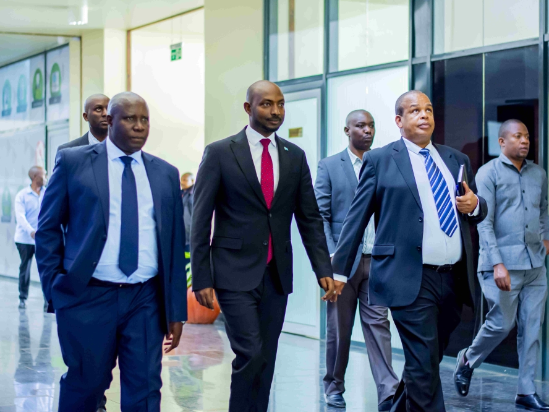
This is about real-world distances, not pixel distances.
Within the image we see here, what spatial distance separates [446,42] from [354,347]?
3.31 metres

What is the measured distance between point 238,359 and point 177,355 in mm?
4140

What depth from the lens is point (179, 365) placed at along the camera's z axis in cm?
794

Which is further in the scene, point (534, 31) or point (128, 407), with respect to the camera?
point (534, 31)

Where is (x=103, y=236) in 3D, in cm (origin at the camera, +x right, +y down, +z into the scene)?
(-78, 14, 391)

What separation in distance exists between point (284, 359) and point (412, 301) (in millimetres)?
4078

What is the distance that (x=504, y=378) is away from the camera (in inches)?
294

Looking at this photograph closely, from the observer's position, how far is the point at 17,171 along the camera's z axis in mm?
18766

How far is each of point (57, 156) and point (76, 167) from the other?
0.29 meters

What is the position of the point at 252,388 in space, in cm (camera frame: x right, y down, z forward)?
(-11, 96, 450)

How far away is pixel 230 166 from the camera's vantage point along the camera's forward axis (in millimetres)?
4634

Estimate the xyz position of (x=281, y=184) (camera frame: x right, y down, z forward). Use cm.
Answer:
(4, -12, 467)

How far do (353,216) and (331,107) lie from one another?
501 cm

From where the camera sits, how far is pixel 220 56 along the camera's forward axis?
11.0m

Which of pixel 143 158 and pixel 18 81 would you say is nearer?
pixel 143 158

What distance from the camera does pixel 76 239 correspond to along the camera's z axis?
13.0 ft

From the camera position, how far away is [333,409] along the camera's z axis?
240 inches

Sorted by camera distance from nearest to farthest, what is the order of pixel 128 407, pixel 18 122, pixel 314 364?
pixel 128 407, pixel 314 364, pixel 18 122

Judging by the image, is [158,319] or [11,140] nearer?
[158,319]

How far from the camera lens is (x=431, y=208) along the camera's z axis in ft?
15.1

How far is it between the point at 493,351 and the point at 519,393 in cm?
162

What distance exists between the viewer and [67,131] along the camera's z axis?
53.6ft

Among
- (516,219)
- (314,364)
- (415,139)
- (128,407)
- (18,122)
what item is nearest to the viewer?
(128,407)
